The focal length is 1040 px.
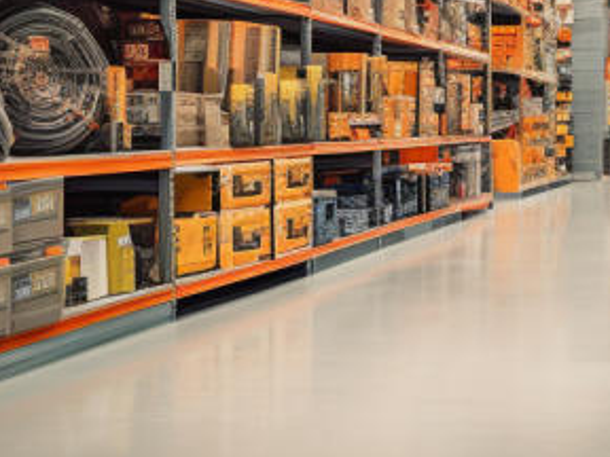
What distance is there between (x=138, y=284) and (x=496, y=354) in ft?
4.97

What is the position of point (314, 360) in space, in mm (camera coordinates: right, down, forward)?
(49, 431, 3612)

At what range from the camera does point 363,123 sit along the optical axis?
20.7ft

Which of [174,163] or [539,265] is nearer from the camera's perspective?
[174,163]

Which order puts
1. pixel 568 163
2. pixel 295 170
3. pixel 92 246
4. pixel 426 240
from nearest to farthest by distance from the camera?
1. pixel 92 246
2. pixel 295 170
3. pixel 426 240
4. pixel 568 163

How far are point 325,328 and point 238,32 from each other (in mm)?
1554

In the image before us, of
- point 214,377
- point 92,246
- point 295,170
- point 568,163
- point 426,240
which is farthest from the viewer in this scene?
point 568,163

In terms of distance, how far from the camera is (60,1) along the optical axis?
178 inches

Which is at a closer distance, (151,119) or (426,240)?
(151,119)

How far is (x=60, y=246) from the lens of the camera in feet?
12.1

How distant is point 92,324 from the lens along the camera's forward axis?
158 inches

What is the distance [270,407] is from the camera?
305 cm

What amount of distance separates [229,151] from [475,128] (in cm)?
467

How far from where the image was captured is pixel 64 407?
3.18 metres

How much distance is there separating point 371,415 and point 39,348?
1335 millimetres

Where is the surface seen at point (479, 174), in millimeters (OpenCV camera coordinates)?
(1512, -459, 9001)

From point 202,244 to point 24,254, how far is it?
1182mm

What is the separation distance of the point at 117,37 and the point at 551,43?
850cm

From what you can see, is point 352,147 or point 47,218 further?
point 352,147

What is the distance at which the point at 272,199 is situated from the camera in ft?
17.0

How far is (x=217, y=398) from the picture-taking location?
3.17 metres

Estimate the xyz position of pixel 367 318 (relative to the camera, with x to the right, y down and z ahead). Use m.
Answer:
(0.27, 0.36, 4.35)

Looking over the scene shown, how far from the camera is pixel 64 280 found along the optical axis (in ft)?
12.6
